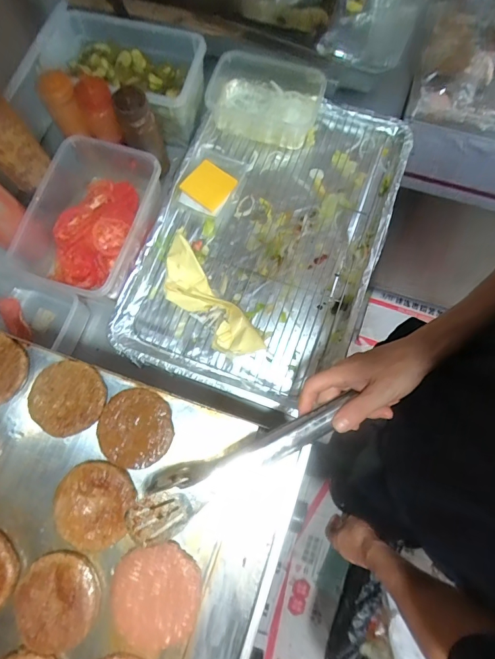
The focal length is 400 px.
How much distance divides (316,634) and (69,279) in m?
1.223

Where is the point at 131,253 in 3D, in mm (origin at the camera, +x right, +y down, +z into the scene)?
(-201, -131, 683)

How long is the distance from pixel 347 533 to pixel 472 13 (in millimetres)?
923

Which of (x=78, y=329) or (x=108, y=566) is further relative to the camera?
(x=78, y=329)

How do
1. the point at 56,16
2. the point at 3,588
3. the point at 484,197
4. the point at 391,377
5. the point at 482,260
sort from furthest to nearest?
the point at 482,260, the point at 484,197, the point at 56,16, the point at 3,588, the point at 391,377

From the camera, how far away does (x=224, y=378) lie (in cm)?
64.4

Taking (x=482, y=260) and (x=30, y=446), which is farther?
(x=482, y=260)

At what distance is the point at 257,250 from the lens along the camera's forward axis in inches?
27.71

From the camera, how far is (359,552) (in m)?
0.579

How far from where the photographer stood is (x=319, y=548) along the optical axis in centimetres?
123.8

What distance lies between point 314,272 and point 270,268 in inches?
3.02

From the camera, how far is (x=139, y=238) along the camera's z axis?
68.8 centimetres

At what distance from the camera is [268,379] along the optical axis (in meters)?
0.649

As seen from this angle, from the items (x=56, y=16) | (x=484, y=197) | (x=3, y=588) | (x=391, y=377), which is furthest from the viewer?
(x=484, y=197)

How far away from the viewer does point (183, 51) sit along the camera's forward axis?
0.672 metres

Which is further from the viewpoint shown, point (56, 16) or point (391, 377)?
point (56, 16)

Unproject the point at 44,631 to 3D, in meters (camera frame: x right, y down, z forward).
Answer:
(-0.220, 0.326, 0.428)

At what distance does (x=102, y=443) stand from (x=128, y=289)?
29.1cm

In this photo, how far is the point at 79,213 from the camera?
2.216 feet

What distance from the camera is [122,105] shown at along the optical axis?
1.958ft

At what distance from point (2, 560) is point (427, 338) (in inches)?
20.57

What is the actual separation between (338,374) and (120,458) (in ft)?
0.910

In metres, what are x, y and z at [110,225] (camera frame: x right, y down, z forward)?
(-0.231, -0.176, 0.667)
